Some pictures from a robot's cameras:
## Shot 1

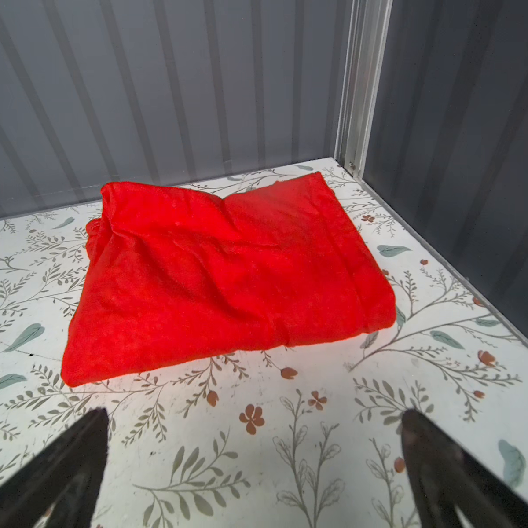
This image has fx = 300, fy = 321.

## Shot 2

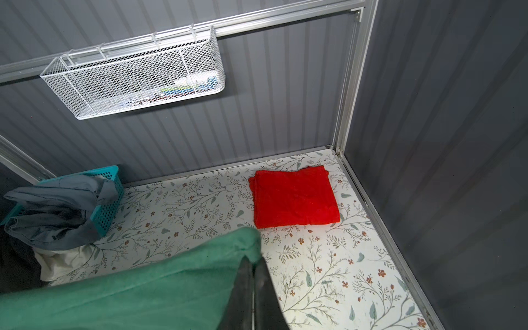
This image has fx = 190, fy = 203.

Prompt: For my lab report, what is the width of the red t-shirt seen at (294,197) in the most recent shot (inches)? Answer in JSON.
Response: {"estimate_in": 6.8}

